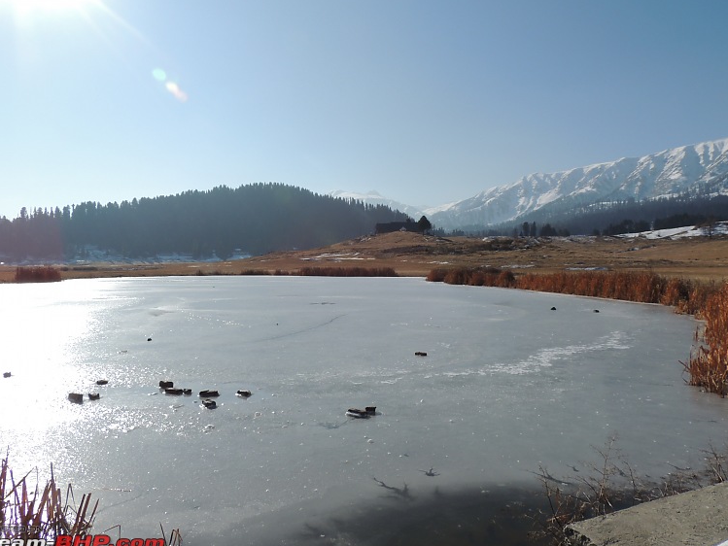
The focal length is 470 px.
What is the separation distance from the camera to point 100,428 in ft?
16.6

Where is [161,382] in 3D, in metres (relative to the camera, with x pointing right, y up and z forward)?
(-2.78, -1.51, 6.59)

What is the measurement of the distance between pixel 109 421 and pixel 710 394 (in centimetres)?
757

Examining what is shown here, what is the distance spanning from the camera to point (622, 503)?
3.55 metres

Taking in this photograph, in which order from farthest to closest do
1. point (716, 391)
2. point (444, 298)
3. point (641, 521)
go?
point (444, 298), point (716, 391), point (641, 521)

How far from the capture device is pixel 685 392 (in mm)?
6430

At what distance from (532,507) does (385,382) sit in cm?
349

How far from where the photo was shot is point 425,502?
3660mm

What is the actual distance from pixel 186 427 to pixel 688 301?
1601 cm

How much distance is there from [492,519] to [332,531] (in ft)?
3.80

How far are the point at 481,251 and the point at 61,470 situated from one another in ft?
224

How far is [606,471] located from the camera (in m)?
3.82

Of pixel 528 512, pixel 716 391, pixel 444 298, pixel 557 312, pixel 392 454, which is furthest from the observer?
pixel 444 298

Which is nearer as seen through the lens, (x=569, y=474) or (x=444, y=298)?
(x=569, y=474)

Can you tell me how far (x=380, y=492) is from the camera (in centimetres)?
381

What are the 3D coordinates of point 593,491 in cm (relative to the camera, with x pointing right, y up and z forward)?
(182, -173, 374)

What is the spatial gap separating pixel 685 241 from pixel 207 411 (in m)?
86.9

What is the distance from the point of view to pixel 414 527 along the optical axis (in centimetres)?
334

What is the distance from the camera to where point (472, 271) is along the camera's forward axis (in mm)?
30129

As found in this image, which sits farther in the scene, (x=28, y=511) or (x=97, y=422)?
(x=97, y=422)

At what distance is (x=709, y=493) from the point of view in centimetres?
306

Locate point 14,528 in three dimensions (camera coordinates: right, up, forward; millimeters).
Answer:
(-2220, -1626, 3053)

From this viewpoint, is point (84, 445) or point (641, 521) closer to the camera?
point (641, 521)
